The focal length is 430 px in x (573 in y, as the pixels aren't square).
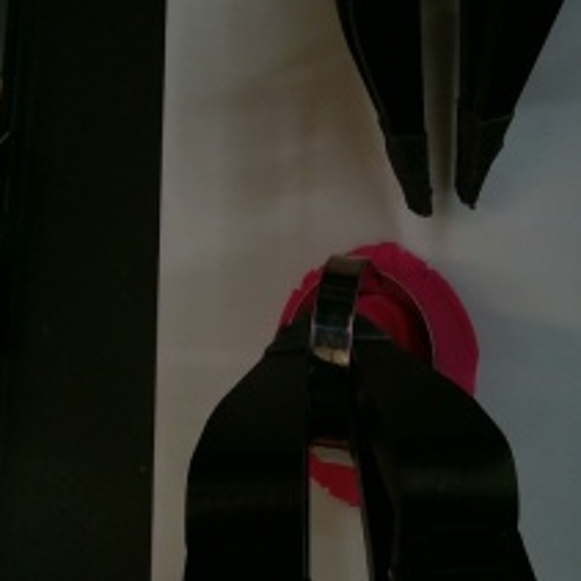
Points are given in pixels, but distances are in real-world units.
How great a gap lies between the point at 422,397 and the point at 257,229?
0.14 meters

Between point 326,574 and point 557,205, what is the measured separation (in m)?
0.16

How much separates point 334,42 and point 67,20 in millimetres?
155

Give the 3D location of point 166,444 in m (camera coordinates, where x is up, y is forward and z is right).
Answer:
(-0.056, 0.211, -0.060)

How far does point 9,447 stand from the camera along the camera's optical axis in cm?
23.1

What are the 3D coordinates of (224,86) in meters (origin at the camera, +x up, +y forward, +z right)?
(0.078, 0.220, -0.034)

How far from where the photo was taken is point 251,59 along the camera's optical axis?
8.58 inches

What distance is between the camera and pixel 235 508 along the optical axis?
0.231ft

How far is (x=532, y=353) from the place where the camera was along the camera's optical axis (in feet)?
0.58

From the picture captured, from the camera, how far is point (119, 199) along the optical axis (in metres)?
0.23

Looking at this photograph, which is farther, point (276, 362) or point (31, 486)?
point (31, 486)

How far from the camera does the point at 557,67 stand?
0.18m

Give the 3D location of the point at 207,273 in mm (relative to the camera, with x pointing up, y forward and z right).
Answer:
(6, 214, -41)

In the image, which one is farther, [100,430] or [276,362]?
[100,430]

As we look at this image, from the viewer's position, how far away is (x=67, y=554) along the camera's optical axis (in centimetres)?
21.8

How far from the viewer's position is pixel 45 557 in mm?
221

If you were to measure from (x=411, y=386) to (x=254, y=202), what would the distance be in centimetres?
13.6

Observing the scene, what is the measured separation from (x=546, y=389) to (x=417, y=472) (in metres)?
0.14

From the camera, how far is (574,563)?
0.17 m

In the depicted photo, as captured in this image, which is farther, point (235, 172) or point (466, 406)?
point (235, 172)

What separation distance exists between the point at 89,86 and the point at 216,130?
79 millimetres
